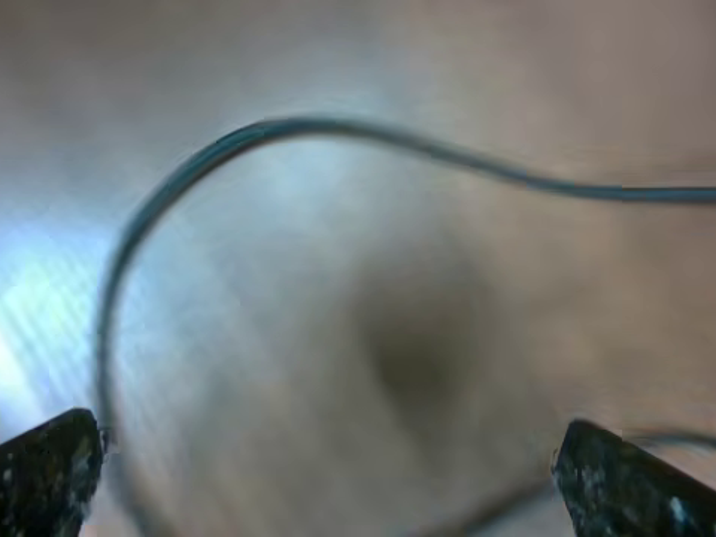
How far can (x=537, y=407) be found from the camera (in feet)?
0.608

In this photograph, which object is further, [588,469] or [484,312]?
[484,312]

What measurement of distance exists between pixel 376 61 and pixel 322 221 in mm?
62

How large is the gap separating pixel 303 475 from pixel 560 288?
0.120 meters

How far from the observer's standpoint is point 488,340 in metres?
0.184

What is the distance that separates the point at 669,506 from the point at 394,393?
120 mm

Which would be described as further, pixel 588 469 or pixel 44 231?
pixel 44 231

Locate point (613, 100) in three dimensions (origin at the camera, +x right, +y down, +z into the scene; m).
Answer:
(0.094, -0.062, 0.181)

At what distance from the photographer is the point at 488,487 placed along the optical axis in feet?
0.610

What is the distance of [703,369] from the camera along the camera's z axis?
0.186m

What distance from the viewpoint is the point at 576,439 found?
9.3 centimetres

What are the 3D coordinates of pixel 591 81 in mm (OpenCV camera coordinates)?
(86, -69, 181)

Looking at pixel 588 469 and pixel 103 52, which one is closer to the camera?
pixel 588 469

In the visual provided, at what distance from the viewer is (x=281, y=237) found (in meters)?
0.181

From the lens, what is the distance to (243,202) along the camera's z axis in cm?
18.0

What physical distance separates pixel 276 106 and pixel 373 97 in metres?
0.036

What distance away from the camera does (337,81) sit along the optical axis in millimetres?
179
